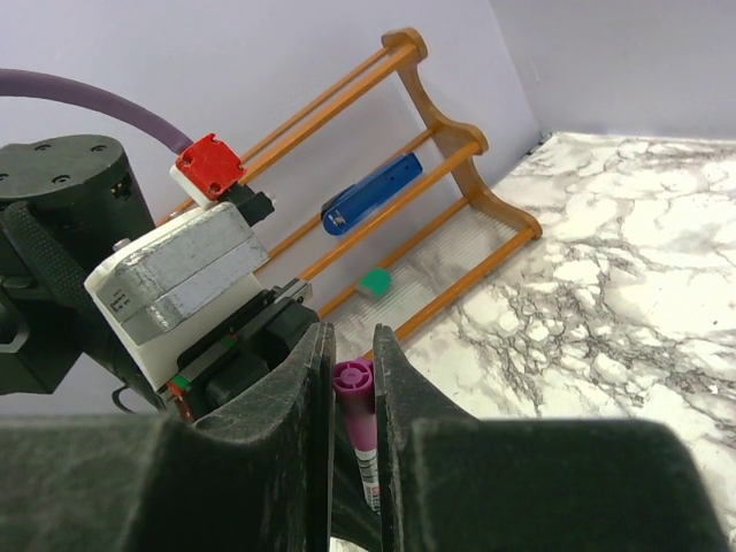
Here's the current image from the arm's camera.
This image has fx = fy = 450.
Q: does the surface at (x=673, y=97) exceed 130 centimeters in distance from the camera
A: no
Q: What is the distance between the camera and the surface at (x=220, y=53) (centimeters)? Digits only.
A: 60.7
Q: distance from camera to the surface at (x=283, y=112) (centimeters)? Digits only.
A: 66.7
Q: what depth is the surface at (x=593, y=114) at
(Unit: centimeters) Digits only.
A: 70.9
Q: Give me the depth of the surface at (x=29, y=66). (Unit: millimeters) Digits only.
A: 523
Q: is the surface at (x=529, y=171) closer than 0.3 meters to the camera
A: no
